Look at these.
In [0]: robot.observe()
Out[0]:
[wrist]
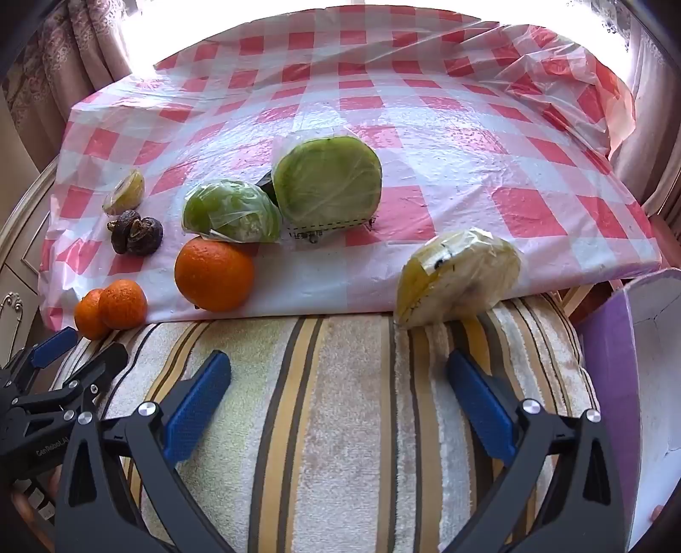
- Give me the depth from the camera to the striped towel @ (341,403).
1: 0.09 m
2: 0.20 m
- 1
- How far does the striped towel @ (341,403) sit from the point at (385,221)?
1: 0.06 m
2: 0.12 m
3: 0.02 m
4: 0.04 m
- 2
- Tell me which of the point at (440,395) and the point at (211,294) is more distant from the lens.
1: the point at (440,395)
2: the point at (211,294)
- 2
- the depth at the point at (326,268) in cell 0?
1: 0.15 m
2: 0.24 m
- 1
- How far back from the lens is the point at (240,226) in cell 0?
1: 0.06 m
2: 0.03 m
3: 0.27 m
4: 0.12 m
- 4
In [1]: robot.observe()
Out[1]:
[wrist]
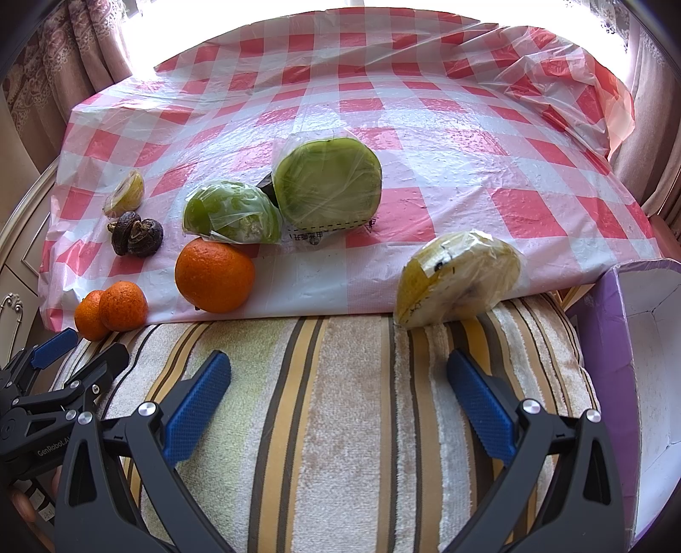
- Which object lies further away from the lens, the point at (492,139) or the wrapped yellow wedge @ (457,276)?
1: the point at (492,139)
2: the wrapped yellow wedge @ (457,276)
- 1
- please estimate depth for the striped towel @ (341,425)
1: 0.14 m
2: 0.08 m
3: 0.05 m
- 2
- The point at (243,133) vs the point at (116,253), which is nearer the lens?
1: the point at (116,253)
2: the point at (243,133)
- 1
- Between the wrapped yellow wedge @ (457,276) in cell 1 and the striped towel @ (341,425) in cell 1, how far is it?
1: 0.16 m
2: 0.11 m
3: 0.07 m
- 3
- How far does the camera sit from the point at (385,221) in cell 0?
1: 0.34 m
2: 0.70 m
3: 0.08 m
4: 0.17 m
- 4
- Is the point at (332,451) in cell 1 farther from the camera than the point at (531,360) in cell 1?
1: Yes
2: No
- 2
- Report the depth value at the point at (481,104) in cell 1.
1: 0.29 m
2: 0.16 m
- 1
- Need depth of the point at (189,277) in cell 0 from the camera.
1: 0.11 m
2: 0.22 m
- 1
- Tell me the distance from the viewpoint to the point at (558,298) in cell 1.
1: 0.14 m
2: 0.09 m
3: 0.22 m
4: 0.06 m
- 1
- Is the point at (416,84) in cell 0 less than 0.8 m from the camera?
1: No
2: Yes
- 2
